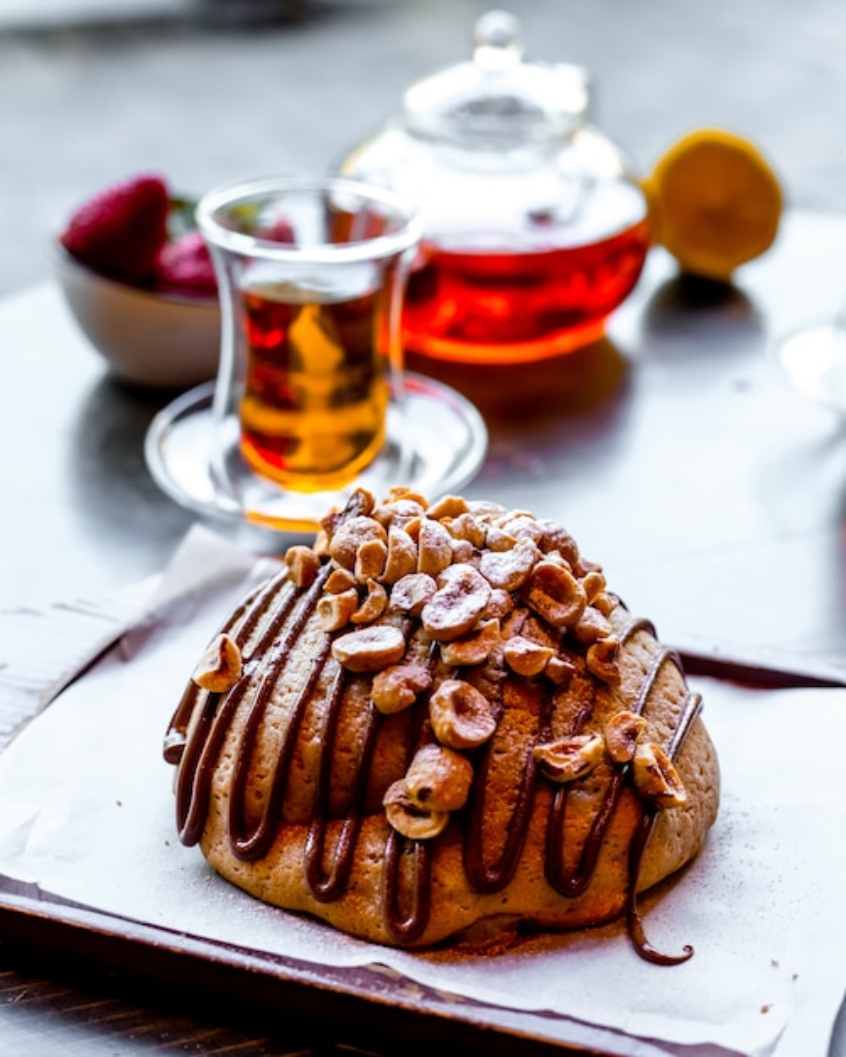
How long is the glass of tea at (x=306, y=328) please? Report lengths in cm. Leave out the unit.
10.3
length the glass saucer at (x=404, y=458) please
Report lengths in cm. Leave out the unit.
11.4
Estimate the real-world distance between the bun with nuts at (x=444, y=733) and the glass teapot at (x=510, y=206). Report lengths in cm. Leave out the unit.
31.6
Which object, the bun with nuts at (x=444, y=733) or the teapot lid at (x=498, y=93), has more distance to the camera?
teapot lid
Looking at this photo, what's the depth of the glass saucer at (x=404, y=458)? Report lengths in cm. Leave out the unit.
83.3
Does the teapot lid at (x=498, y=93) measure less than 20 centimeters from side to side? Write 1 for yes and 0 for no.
1
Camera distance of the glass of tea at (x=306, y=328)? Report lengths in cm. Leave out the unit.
80.1
